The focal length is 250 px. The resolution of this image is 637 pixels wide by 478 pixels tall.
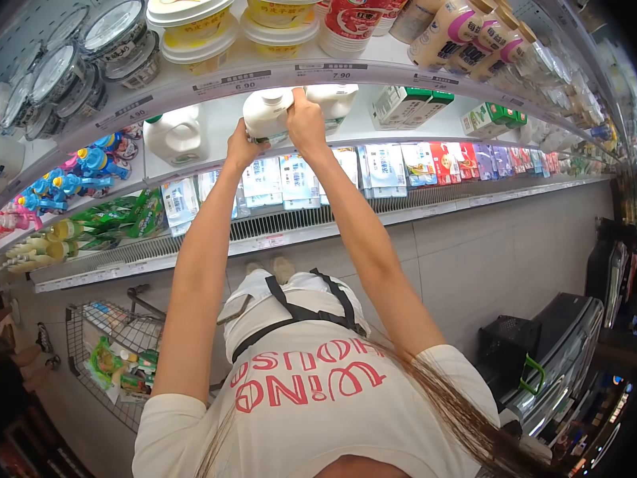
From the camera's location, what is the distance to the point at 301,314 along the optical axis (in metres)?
0.400

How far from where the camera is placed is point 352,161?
781mm

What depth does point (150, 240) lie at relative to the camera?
0.816 meters

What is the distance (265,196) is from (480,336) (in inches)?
84.43

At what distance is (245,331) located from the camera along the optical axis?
41.4cm

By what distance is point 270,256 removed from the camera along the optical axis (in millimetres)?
1333

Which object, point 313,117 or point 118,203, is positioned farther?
point 118,203

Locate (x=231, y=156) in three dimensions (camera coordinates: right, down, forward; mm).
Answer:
(-161, -156, 422)

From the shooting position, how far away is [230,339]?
0.429 m

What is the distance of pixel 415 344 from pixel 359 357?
0.072 metres

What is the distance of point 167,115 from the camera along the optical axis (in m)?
0.338

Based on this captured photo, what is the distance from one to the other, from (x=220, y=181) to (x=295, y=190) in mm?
428

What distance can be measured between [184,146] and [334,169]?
0.323m

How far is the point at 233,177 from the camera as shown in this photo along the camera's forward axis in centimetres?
40.6

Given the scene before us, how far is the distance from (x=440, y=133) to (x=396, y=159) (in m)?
0.174

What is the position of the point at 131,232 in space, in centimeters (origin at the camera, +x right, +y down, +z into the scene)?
(-62.6, -2.3, 64.9)

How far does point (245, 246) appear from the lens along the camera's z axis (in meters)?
0.896

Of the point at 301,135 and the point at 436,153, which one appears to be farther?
the point at 436,153

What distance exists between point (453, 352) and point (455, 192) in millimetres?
1111

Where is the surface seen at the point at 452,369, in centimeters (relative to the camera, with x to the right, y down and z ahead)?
(14.9, 14.0, 21.1)
